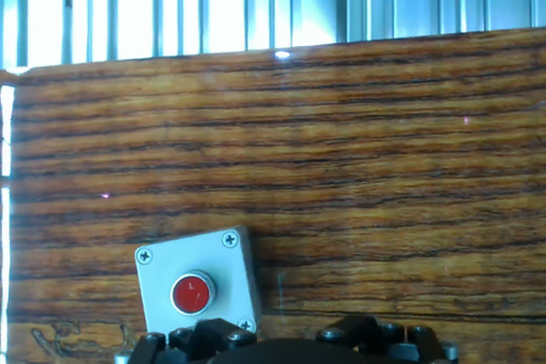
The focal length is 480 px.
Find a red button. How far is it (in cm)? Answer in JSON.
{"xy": [192, 293], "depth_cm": 30.6}
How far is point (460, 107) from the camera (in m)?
0.395
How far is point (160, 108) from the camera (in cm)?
40.4
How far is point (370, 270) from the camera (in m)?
0.395
